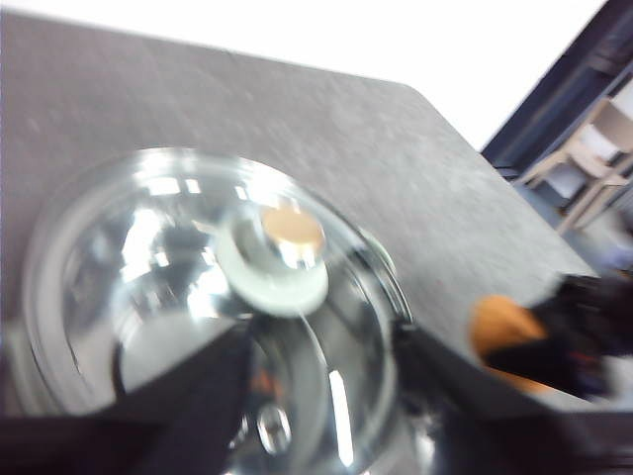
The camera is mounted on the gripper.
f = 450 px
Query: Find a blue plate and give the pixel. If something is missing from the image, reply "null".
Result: null
Query: Where in the image can you see the lid? If something is missing from the image, reply "null".
Result: (197, 277)
Query: Are the camera and the surface at (156, 240) less than 10 cm apart?
Result: No.
